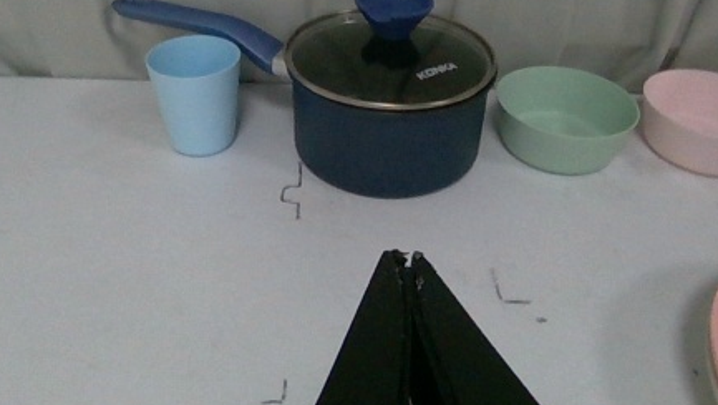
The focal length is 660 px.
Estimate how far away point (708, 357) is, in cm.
36.6
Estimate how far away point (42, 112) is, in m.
0.623
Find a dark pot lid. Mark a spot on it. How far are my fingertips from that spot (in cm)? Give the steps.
Where the fingertips would meet: pixel (387, 257), depth ~ 10.2 cm
Dark pot lid: pixel (441, 65), depth ~ 51.4 cm
Ahead = object depth - fingertip depth = 51.4 - 10.2 = 41.2 cm
Right of the fingertips ~ 7.8 cm
Down from the fingertips ~ -6.2 cm
Total distance = sqrt(ahead**2 + right**2 + down**2) = sqrt(41.2**2 + 7.8**2 + (-6.2)**2) = 42.4 cm
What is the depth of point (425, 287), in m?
0.089
